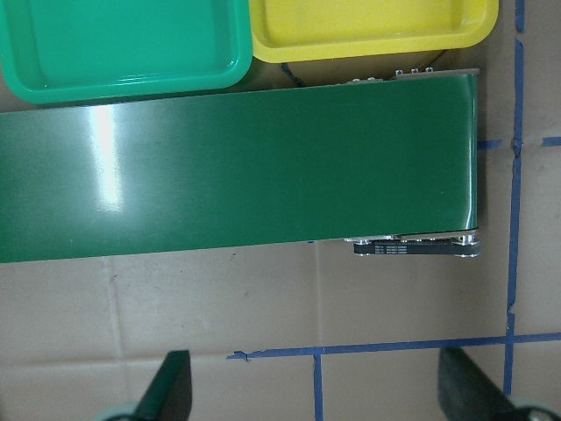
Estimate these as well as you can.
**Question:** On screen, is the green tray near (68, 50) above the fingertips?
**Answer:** Yes.

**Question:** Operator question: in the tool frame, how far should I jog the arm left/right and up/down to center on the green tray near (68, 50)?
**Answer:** You'd move 25 cm left and 21 cm up.

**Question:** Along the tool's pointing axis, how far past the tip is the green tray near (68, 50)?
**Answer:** Looks like 30 cm.

